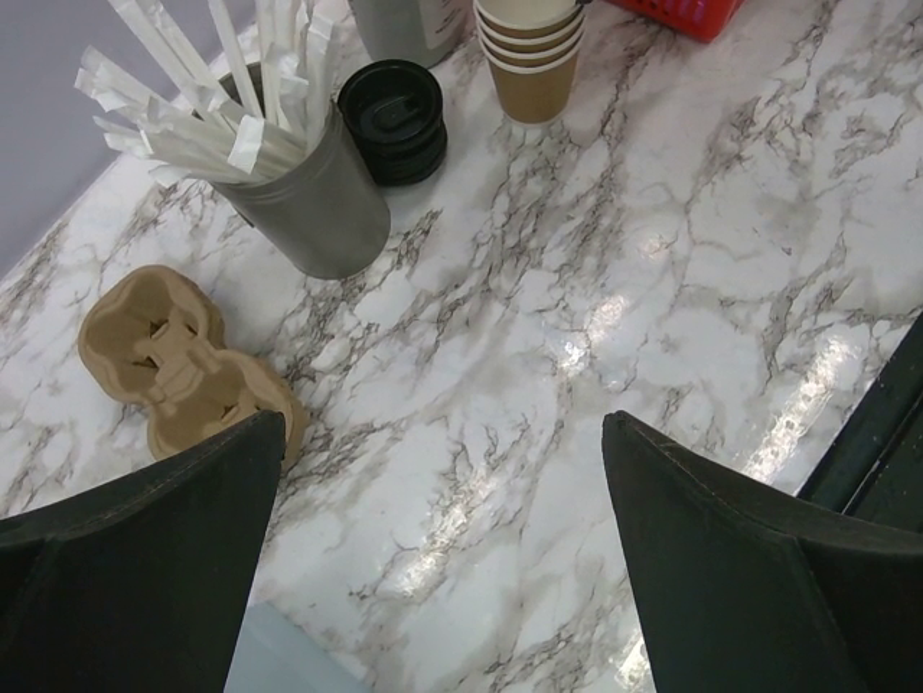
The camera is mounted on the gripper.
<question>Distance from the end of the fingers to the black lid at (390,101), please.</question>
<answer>Looks like 42.7 cm.</answer>
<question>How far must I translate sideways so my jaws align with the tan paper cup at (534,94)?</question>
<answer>Estimate: 6.7 cm right.</answer>
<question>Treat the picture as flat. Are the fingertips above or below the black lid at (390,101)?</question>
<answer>The fingertips appear below the black lid at (390,101) in the picture.</answer>
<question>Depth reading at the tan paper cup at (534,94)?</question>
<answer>Roughly 48.9 cm.</answer>
